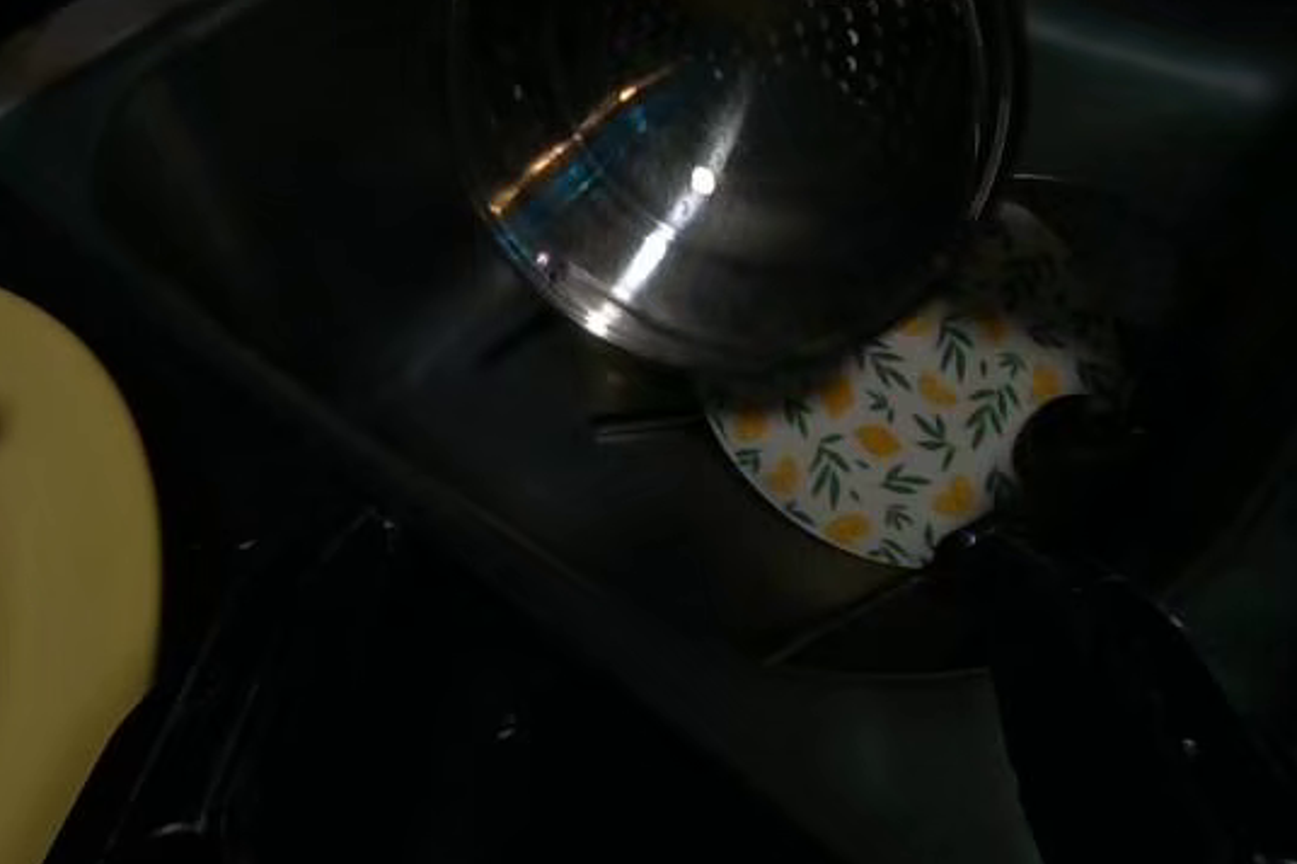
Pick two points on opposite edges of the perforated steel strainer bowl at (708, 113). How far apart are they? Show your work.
Physical span ~ 16.2 cm
Edges: (453, 113), (1010, 113)
Span in the image = 1010 - 453 = 557 px
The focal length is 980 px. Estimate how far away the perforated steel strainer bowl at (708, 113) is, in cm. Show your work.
Depth = focal length * physical span / span in the image = 980 * 16.2 / 557 = 28.5 cm
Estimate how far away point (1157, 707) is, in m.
0.075
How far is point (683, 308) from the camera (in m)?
0.304
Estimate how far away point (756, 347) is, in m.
0.298
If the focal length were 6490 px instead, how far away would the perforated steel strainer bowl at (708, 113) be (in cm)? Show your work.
Depth = focal length * physical span / span in the image = 6490 * 16.2 / 557 = 188.8 cm
